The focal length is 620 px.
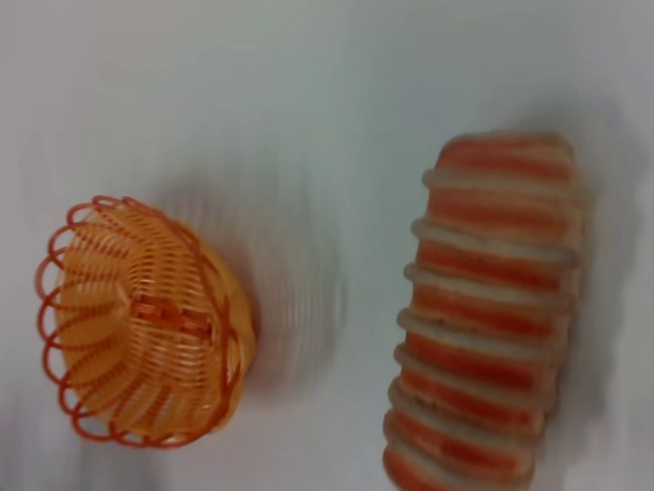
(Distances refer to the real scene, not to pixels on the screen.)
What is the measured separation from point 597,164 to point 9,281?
1.694ft

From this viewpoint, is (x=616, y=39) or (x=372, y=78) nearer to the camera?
(x=616, y=39)

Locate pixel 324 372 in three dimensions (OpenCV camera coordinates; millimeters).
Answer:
(-5, 66, 324)

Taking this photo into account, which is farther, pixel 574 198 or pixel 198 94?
pixel 198 94

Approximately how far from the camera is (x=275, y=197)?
0.352 m

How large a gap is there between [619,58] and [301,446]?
0.780 ft

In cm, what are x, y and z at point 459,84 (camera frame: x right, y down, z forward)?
(5.6, -7.3, 27.9)

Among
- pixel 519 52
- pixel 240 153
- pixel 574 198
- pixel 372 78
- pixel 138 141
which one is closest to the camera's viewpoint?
pixel 574 198

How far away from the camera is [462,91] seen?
278mm

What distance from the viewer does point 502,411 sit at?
0.741ft

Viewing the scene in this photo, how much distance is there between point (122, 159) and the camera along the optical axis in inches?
17.92

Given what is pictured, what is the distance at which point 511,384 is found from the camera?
226 mm

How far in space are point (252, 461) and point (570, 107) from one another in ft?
0.823

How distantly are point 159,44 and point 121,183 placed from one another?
10.3 cm

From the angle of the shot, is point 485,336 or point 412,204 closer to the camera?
point 485,336

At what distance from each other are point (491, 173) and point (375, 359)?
11.9 cm

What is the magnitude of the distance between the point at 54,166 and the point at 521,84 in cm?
40.5

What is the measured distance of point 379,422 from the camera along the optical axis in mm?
301

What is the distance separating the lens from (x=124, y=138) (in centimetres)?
45.4

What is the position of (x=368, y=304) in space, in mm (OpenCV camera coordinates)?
(17, 29, 308)

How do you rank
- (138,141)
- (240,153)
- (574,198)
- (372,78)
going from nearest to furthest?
(574,198) → (372,78) → (240,153) → (138,141)

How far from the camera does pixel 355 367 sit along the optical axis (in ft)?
1.023

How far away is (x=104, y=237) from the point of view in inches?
15.75
